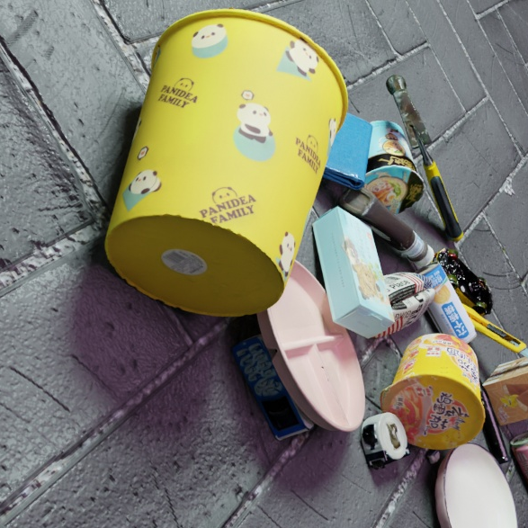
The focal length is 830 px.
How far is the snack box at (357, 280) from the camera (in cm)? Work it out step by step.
Opposite edges: (336, 206), (370, 338)
Physical size across the view: about 18.5 cm
Size in pixels = sqrt((370 - 336)^2 + (338 - 206)^2) = 136 px
Distance from the camera = focal length * physical size / size in pixels = 830 * 18.5 / 136 = 112.9 cm
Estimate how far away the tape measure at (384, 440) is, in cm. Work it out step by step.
Opposite edges: (382, 412), (382, 468)
Physical size across the view: about 7.3 cm
Size in pixels = 468 - 412 = 56 px
Distance from the camera = focal length * physical size / size in pixels = 830 * 7.3 / 56 = 108.2 cm
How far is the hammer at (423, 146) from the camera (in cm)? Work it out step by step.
Opposite edges: (393, 74), (460, 241)
Physical size across the view: about 29.1 cm
Size in pixels = sqrt((460 - 393)^2 + (241 - 74)^2) = 180 px
Distance from the camera = focal length * physical size / size in pixels = 830 * 29.1 / 180 = 134.2 cm
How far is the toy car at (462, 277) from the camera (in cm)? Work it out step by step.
Opposite edges: (442, 249), (490, 313)
Physical size across the view: about 13.6 cm
Size in pixels = sqrt((490 - 442)^2 + (313 - 249)^2) = 80 px
Distance from the camera = focal length * physical size / size in pixels = 830 * 13.6 / 80 = 141.1 cm
